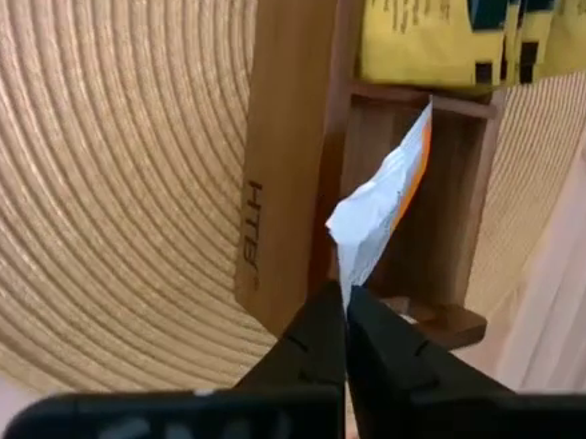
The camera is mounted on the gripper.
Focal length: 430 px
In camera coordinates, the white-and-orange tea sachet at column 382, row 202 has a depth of 10.5 cm.
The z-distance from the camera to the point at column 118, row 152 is 13.9 cm.
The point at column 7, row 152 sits 12.4 cm from the camera.
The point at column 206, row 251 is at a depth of 16.4 cm.
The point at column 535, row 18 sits 9.9 cm from the camera.
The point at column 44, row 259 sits 13.5 cm from the camera.
